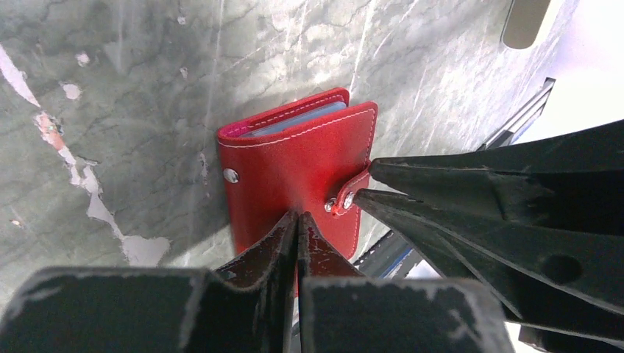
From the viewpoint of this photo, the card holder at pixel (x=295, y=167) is 5 inches away.
